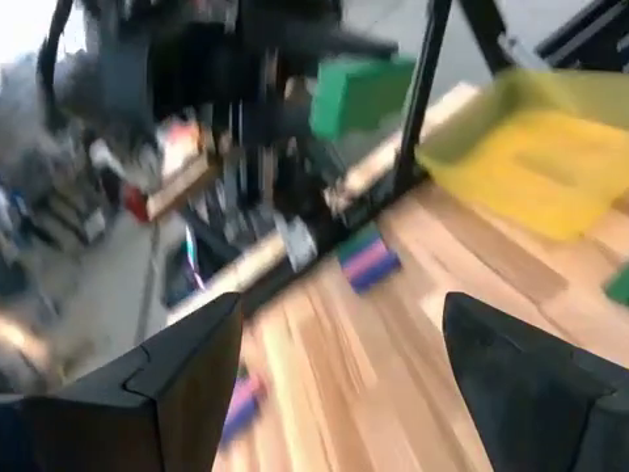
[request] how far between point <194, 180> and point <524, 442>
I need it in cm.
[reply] Looks like 167 centimeters.
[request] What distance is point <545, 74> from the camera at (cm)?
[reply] Approximately 56 centimeters.
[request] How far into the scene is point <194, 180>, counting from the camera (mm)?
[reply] That's 1650 millimeters.
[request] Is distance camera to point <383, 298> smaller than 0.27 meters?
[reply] no
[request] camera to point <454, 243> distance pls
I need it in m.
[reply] Looks like 0.55 meters.
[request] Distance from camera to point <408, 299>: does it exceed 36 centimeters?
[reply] yes
